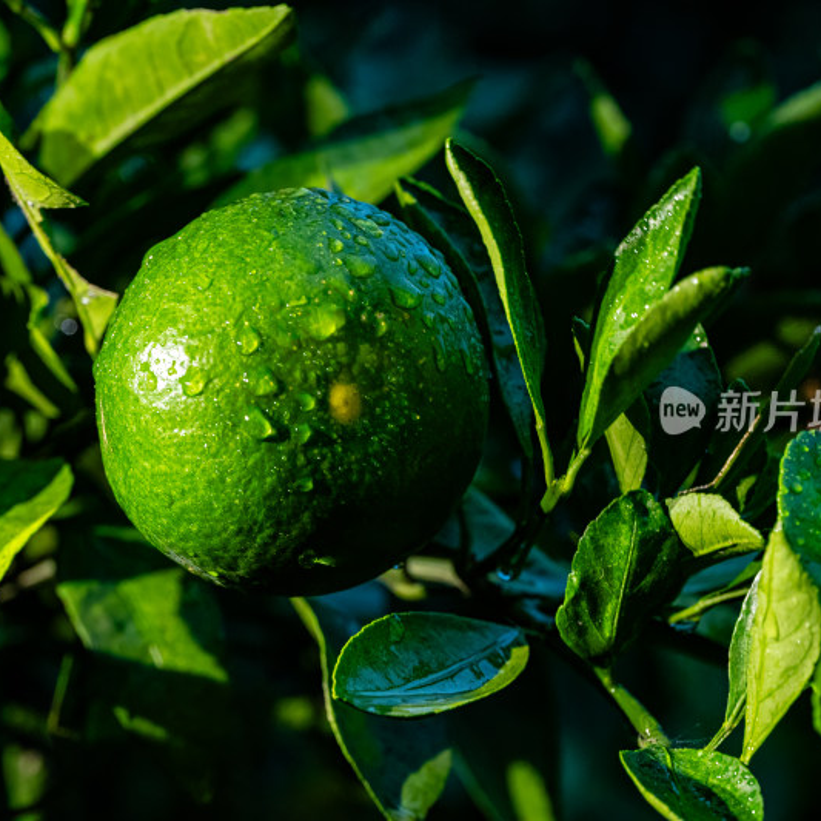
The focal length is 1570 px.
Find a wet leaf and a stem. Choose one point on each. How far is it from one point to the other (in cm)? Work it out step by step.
Wet leaf: pixel (427, 663), depth ≈ 23.4 cm
Stem: pixel (615, 693), depth ≈ 24.7 cm
Offset across the image ≈ 3.1 cm
Depth offset = 24.7 − 23.4 = 1.3 cm
Distance = √(offset across the image² + depth offset²) = √(3.1² + 1.3²) = 3.4 cm
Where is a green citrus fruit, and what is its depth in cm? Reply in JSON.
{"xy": [291, 393], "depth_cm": 22.4}
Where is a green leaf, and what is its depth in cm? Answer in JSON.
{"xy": [504, 267], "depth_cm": 23.1}
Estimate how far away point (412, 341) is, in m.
0.231
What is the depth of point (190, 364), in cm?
22.5
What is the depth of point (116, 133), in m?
0.277
